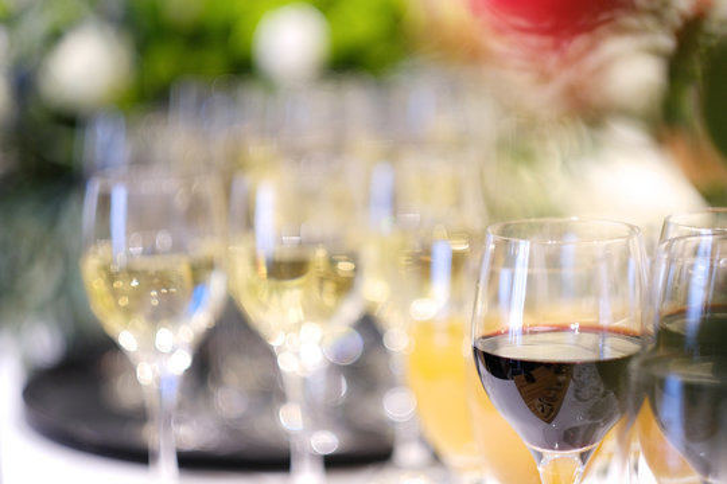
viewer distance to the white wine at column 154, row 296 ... 85.1 centimetres
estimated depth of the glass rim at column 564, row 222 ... 70.4 centimetres
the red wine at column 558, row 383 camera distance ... 66.4 centimetres
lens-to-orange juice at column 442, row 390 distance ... 86.6 centimetres
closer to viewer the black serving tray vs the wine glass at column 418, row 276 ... the wine glass
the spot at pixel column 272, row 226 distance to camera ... 88.4 centimetres
